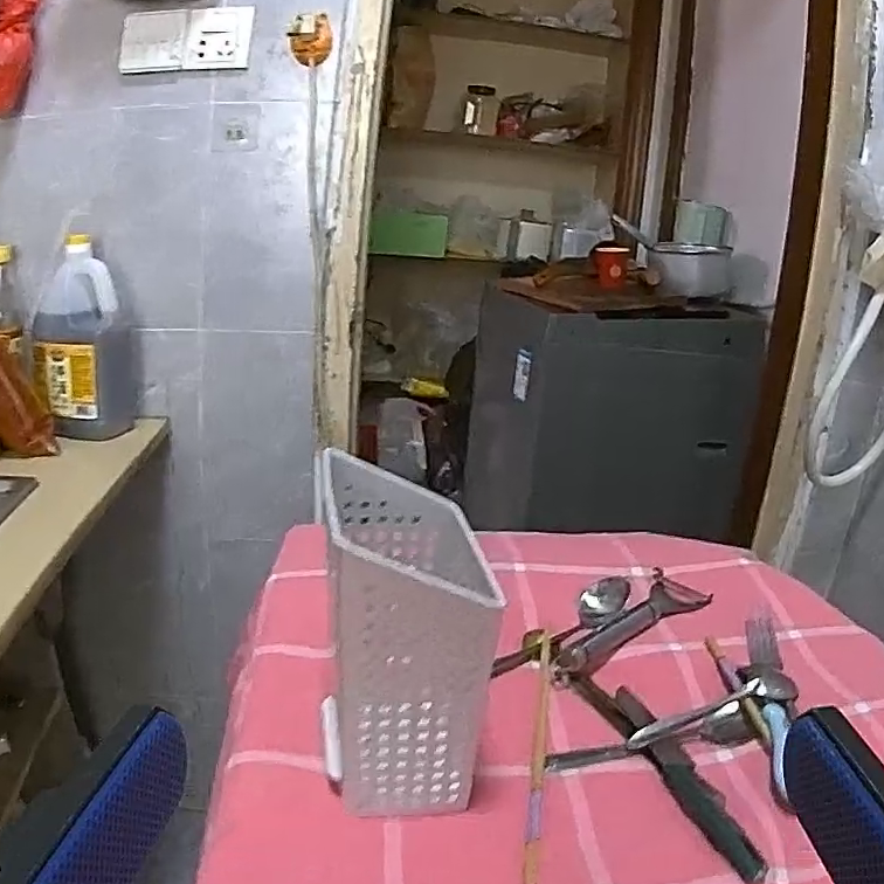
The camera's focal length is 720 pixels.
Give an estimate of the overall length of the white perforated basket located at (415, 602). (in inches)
Best guess, 7.1 in.
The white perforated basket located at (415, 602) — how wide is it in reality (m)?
That'd be about 0.074 m.
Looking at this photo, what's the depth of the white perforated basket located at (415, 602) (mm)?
Looks like 300 mm.
